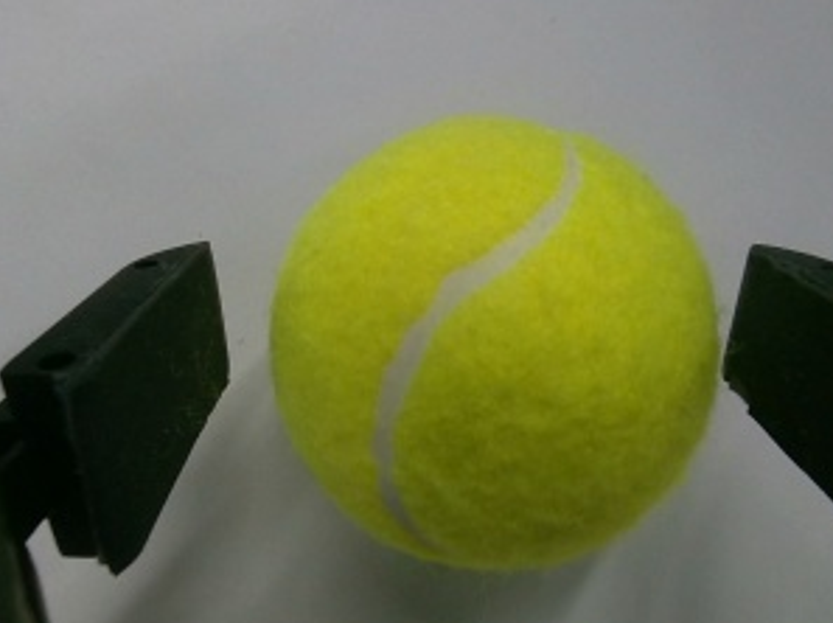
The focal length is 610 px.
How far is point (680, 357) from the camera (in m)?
0.071
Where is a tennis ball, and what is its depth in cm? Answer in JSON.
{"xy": [492, 338], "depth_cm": 6.4}
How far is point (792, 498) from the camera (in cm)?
12.9
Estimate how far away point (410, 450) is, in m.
0.067
